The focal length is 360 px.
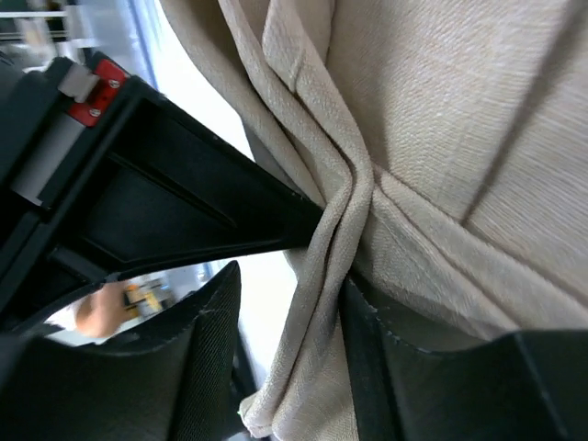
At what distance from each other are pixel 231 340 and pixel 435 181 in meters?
0.086

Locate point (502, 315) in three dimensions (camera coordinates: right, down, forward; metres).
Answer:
(0.055, 0.025, 0.094)

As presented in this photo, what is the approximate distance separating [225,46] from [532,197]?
10.5 centimetres

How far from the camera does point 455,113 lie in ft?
0.292

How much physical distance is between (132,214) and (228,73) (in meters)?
0.058

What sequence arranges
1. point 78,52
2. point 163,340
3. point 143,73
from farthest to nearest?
point 78,52 → point 143,73 → point 163,340

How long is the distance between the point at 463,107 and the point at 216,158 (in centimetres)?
7.7

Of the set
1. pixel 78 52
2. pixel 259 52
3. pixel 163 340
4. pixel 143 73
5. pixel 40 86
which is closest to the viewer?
pixel 163 340

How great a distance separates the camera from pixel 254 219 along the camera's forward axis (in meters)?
0.131

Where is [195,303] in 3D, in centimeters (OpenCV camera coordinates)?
(-2.8, 2.3, 10.2)

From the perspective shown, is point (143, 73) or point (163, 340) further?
point (143, 73)

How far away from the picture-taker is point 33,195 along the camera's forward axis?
0.345 feet

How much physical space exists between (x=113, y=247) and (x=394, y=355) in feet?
0.324

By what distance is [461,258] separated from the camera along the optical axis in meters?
0.101

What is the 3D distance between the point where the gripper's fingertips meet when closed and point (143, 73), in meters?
0.338

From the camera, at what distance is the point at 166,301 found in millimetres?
765

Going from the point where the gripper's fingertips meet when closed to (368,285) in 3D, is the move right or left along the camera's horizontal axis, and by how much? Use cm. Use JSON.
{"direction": "right", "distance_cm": 2.8}

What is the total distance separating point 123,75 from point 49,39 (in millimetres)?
3844

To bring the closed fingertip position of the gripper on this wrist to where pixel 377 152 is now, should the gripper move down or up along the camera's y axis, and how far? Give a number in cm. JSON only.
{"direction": "up", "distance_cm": 4.3}

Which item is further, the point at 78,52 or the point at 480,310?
the point at 78,52

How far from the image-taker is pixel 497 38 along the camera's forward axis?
7.6 centimetres

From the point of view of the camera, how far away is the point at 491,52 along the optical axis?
3.06 inches

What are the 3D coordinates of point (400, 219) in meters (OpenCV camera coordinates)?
(0.034, -0.001, 0.112)

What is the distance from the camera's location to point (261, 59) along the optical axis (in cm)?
11.7

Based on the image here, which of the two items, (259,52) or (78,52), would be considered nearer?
(259,52)

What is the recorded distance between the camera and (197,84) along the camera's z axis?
0.253 m

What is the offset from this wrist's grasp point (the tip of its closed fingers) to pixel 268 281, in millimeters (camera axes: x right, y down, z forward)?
(-14, 20, 95)
